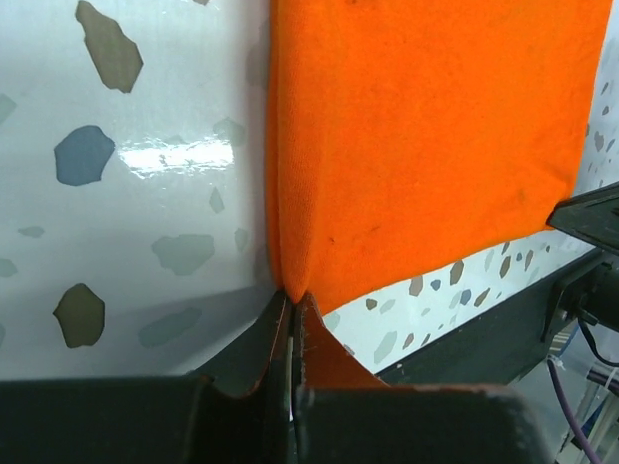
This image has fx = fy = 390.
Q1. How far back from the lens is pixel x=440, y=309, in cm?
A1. It's 24.5 cm away.

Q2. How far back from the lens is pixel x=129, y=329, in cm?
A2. It's 11.9 cm away.

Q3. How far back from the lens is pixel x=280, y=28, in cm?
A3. It's 11.0 cm away.

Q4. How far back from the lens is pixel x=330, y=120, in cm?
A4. It's 12.6 cm away.

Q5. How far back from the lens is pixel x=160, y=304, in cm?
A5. It's 12.2 cm away.

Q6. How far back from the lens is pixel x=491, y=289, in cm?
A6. It's 28.5 cm away.

